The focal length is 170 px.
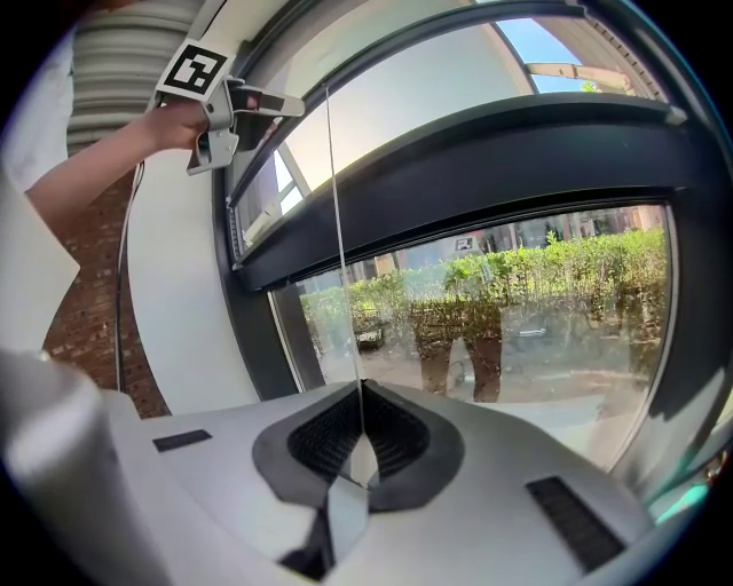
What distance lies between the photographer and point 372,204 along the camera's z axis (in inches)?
6.69

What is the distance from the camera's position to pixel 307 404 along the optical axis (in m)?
0.074

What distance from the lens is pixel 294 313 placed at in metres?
0.547

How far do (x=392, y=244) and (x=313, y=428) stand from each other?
0.210m

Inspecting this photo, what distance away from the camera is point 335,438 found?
0.075m

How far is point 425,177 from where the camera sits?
0.136m

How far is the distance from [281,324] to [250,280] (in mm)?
181

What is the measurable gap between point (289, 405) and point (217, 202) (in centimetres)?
59.1

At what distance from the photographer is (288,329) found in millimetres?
523

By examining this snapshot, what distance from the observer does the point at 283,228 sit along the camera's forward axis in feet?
0.805

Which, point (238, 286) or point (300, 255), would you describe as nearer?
point (300, 255)

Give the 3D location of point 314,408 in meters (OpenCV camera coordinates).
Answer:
(-0.024, 0.054, 0.072)

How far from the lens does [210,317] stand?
366 millimetres

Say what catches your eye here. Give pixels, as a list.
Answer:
- thin cord (339, 231)

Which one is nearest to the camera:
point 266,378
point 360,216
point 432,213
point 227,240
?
point 432,213

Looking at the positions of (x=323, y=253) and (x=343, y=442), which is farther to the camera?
(x=323, y=253)

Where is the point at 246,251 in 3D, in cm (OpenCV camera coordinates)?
(-25.8, -9.5, 32.7)

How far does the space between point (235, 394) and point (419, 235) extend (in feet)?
1.969
